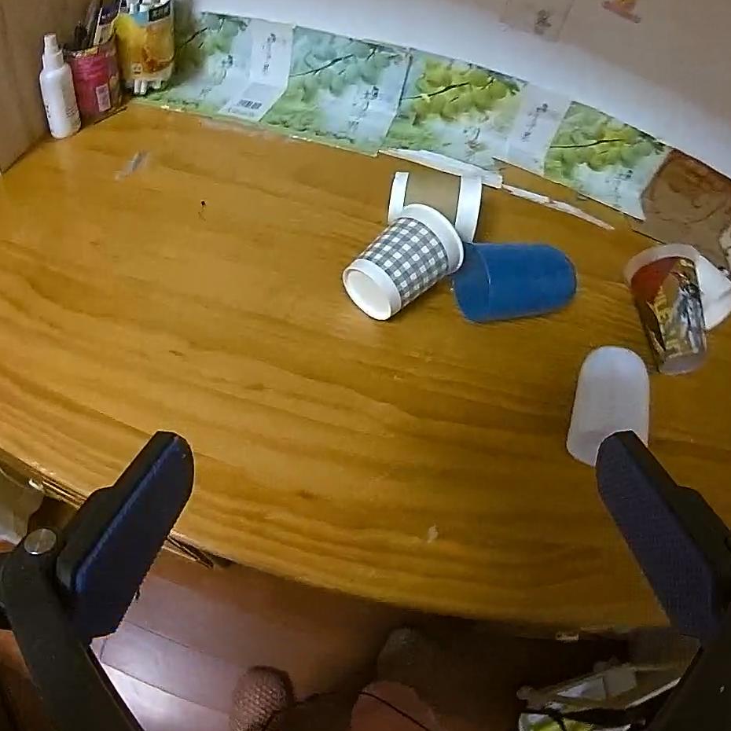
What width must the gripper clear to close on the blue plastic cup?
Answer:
6.3 centimetres
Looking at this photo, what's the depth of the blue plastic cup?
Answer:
39.0 centimetres
